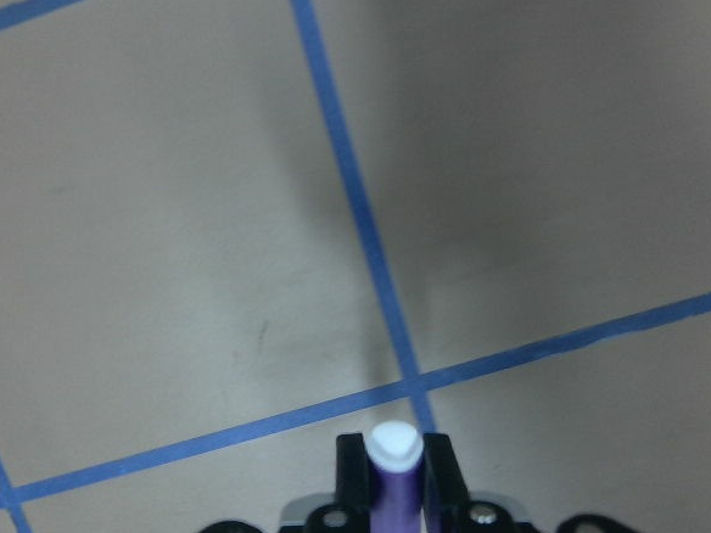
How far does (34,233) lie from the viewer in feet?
0.964

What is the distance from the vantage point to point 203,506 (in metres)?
0.321

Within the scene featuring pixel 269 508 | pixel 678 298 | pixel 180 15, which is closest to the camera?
pixel 180 15

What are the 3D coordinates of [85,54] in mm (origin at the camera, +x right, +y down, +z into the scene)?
(-133, -105, 276)

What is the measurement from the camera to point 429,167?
0.932ft

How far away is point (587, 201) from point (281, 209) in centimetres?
15.5

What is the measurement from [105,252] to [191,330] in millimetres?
61

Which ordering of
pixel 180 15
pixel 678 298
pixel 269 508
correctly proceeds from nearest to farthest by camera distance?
1. pixel 180 15
2. pixel 678 298
3. pixel 269 508

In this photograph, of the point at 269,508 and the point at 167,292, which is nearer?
the point at 167,292

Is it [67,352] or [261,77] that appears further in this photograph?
[67,352]

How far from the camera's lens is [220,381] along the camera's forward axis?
30.7cm

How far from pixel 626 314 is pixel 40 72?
1.058ft

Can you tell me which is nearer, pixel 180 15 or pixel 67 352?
pixel 180 15

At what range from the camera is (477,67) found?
10.82 inches

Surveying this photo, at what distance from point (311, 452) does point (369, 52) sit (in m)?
0.213

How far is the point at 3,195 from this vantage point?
0.953 feet

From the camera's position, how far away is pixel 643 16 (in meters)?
0.269

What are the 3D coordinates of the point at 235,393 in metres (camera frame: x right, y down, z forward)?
(-0.066, 0.070, 0.308)

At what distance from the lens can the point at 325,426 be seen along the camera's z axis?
0.311m

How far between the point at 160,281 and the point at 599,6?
25.7 cm

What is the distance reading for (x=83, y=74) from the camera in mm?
278

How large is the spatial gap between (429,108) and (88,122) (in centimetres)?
17.1

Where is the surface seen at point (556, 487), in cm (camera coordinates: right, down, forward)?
(11.2, 12.3, 31.6)
